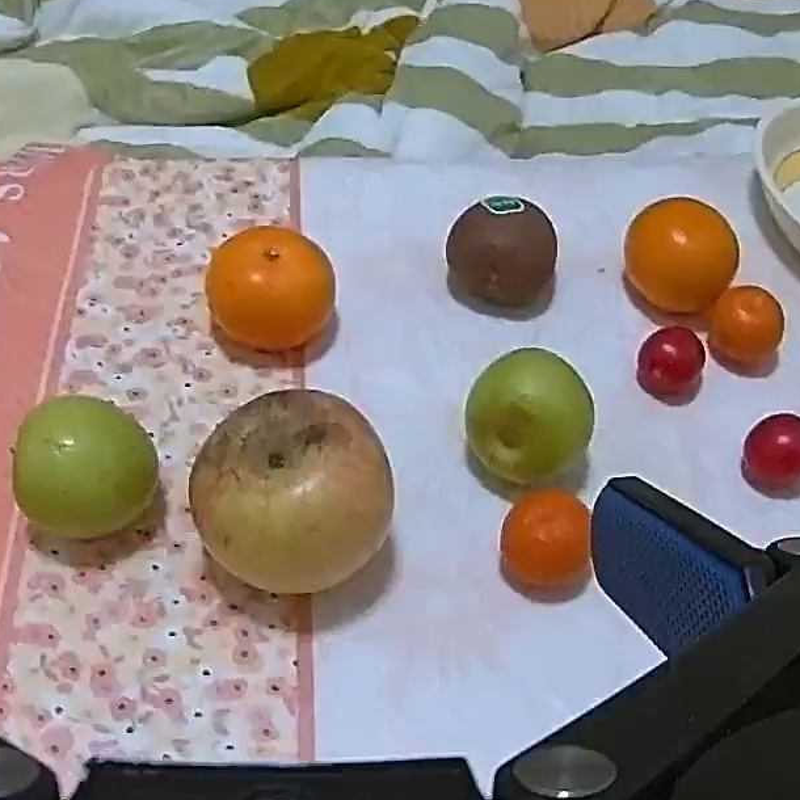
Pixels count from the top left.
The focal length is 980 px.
**Splitting the image with a vertical line between the green apple seen at column 79, row 458 and the brown kiwi seen at column 501, row 245, is the green apple seen at column 79, row 458 in the left or right part?**
left

**Moving your eyes downward from the top of the picture, which do you hit first: the green apple seen at column 79, row 458 or the brown kiwi seen at column 501, row 245?**
the brown kiwi

**Could the gripper sweep through the whole right half of the photo and hit the green apple seen at column 79, row 458?**
no

**Cropping away the upper part of the picture bit by bit, which of the brown kiwi seen at column 501, row 245 or the green apple seen at column 79, row 458 is the last to remain?**
the green apple

